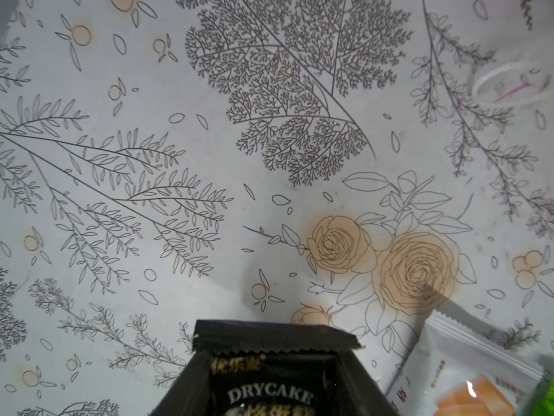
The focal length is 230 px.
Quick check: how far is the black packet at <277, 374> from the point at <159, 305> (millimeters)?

79 millimeters.

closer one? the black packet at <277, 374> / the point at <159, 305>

The black packet at <277, 374>.

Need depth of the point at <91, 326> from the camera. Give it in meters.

0.122 meters.

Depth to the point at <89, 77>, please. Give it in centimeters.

10.8 centimeters.

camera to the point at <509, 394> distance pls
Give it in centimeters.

10.5 centimeters.

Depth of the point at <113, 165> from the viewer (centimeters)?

11.2 centimeters.

